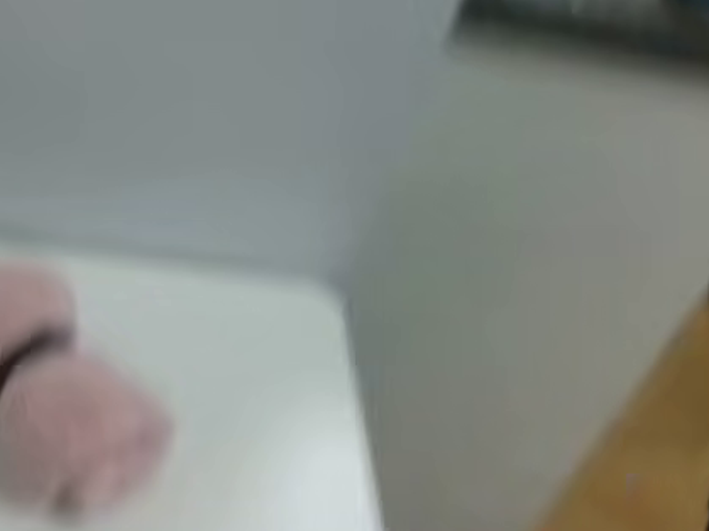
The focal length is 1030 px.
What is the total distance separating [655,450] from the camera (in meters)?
1.96

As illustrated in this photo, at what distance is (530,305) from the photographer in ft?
3.53

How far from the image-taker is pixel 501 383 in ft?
3.78

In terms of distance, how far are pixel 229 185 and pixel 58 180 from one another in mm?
130

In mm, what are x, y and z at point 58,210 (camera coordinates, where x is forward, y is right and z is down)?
(794, -231, -43)

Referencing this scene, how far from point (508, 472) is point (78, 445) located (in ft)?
2.53

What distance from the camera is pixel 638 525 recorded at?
1794mm

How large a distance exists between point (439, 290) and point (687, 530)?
3.317 feet

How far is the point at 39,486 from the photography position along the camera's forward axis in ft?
1.94

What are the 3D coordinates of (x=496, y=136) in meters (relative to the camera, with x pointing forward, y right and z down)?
(0.920, 0.126, -0.115)

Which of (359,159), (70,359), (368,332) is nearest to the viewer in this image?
(70,359)

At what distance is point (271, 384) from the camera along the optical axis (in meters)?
0.82

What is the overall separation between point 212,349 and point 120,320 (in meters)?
0.08

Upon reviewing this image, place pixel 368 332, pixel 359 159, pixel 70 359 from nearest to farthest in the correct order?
pixel 70 359, pixel 359 159, pixel 368 332

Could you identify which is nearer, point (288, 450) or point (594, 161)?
point (288, 450)

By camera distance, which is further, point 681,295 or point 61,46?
point 681,295

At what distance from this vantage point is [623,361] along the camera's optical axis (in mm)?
1162

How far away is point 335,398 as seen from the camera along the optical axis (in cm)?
83.1

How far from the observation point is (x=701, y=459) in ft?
6.49

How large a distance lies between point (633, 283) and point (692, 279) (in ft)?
0.21

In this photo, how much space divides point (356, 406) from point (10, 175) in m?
0.32

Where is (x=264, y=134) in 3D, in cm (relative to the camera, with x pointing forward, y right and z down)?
(77.8, -6.8, -10.0)
